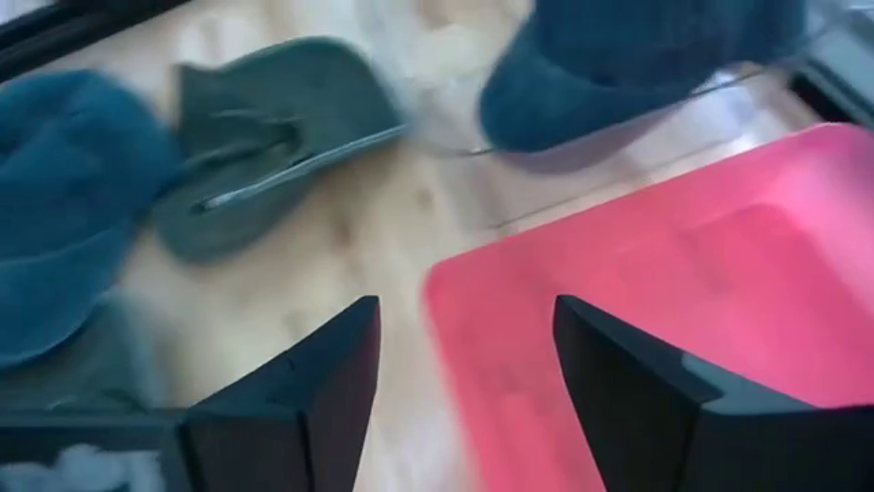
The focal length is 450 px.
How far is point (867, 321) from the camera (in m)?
0.25
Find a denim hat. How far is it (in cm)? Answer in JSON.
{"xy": [89, 156], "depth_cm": 32.9}
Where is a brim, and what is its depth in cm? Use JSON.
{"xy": [52, 282], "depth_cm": 32.8}
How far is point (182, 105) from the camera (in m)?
0.38
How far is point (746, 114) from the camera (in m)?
0.32
